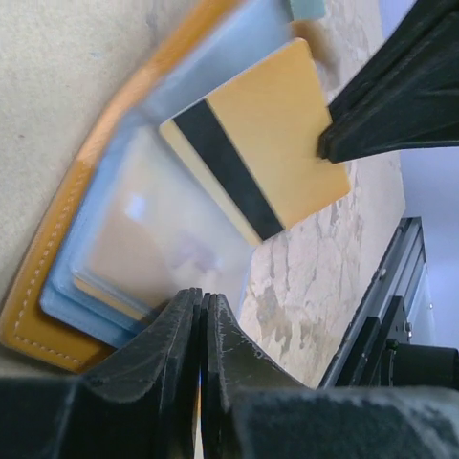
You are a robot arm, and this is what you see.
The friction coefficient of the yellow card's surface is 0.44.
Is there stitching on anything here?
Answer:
Yes, there is stitching along the edge of the orange-tan item.
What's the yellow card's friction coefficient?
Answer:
The yellow card's friction coefficient is 0.44.
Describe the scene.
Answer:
A flat yellow card with a black stripe is next to a black gripper finger, above a stitched orange-tan holder with blue and pale layers inside. The surface around them is pale and mottled, and more dark gripper parts show at the bottom and right.
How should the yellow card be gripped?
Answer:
Pinch it gently by its edges or across its thin faces so that it doesn't bend or slip.
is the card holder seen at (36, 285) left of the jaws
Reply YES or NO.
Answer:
YES
